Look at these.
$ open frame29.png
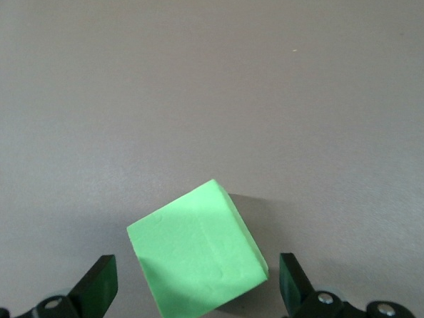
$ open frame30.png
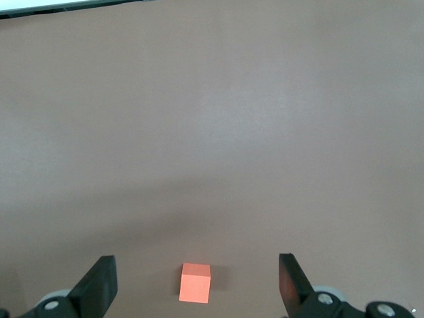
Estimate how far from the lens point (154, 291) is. approx. 650 millimeters
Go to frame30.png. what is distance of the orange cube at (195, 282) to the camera approx. 596 millimeters
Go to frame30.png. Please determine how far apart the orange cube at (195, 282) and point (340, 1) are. approx. 710 millimeters
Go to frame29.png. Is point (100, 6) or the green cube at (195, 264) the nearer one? the green cube at (195, 264)
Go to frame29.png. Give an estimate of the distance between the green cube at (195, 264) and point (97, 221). approx. 124 millimeters
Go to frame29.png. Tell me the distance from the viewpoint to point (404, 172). approx. 186 millimeters
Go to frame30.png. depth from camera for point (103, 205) approx. 637 millimeters
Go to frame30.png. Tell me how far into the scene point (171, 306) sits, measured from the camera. approx. 653 millimeters
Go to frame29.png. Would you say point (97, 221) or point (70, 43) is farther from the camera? point (70, 43)
